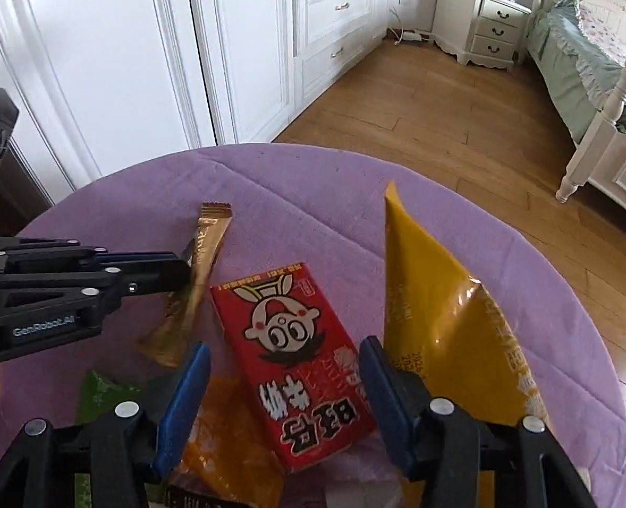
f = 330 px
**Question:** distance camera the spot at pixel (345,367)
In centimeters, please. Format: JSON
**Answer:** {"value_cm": 12.4}

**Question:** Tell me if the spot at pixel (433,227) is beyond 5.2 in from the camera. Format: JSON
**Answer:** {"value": true}

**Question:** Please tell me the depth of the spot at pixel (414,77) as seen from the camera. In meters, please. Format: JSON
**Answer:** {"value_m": 1.609}

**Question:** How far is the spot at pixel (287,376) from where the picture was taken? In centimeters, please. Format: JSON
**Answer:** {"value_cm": 12.2}

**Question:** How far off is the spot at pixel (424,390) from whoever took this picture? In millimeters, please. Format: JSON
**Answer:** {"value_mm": 82}

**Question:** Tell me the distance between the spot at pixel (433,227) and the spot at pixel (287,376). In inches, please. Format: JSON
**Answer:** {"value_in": 5.3}

